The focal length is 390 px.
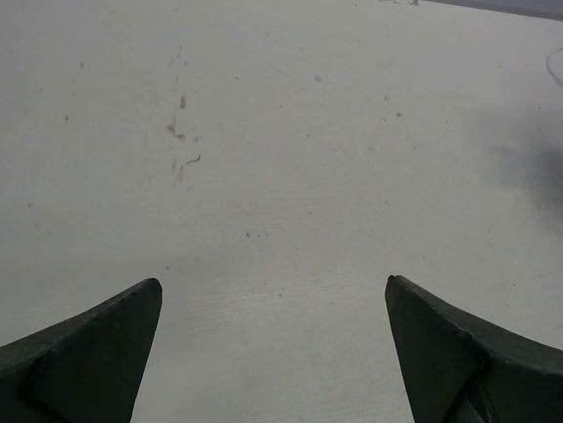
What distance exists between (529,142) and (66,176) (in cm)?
55.7

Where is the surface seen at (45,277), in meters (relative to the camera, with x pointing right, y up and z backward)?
(-0.186, -0.052, -0.306)

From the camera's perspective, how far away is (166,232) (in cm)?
34.3

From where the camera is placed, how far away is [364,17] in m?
0.519

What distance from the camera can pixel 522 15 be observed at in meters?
0.618

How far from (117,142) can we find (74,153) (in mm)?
38

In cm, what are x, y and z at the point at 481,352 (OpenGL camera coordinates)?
(4.0, -2.8, -7.5)

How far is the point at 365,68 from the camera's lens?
1.583 ft

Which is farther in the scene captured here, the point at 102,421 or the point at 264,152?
the point at 264,152

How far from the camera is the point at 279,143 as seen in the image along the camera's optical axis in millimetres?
408

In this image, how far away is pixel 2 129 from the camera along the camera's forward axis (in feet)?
1.120

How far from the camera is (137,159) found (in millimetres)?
362

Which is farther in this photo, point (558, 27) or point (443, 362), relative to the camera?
point (558, 27)

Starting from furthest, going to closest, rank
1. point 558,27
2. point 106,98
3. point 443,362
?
point 558,27, point 106,98, point 443,362

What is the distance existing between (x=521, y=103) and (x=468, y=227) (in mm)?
242

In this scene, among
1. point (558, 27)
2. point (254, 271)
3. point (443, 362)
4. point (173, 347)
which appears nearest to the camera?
point (443, 362)

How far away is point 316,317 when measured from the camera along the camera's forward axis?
0.348 meters

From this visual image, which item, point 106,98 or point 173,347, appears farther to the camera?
point 106,98

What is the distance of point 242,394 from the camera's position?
1.012ft

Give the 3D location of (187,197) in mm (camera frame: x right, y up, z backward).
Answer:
(-87, 13, -360)

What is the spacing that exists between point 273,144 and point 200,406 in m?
0.254

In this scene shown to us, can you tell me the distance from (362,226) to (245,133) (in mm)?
155

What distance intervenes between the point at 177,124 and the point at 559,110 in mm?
547
